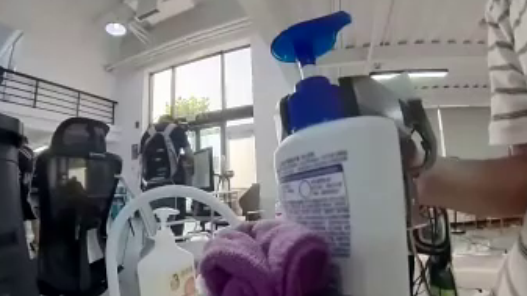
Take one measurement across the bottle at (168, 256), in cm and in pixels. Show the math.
Physical span ≈ 8.7 cm
Endpoints: (141, 261), (189, 253)
Apparent span = sqrt((189 - 141)^2 + (261 - 253)^2) = 49 px
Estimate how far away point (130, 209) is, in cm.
29.4
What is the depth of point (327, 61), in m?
2.879
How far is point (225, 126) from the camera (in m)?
5.540
